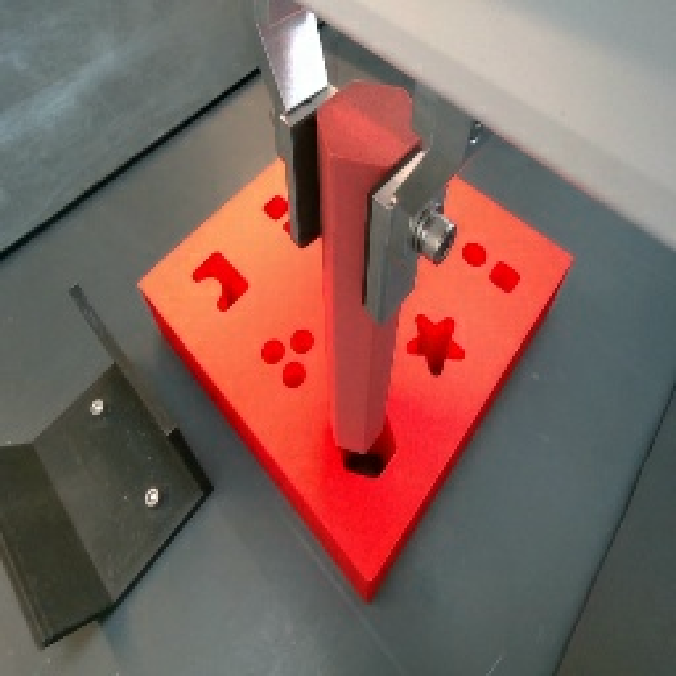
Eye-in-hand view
[request] Estimate the camera's range to pixel (75, 135). Give it in centimeters.
[reply] 42.0 centimeters
[request] Given pixel (368, 278) and pixel (209, 117), return the one closer to the camera.
[reply] pixel (368, 278)
[request] Tell which is farther away: pixel (196, 582) or pixel (246, 114).
[reply] pixel (246, 114)
[request] How far does the point at (252, 318) lie from the point of view of this shot (centimeters)?
[reply] 28.8 centimeters
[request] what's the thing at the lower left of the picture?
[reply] a black angled bracket with two screws
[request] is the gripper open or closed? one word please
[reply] closed
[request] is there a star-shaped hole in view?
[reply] yes, there is
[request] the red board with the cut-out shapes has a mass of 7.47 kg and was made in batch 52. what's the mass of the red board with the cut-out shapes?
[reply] its mass is 7.47 kg.
